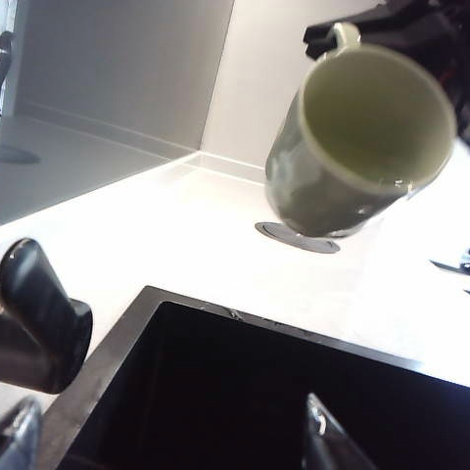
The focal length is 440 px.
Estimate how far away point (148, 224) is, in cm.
69.3
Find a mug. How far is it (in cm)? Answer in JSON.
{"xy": [367, 132], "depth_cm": 29.8}
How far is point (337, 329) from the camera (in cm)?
48.7
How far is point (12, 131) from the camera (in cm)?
39.9
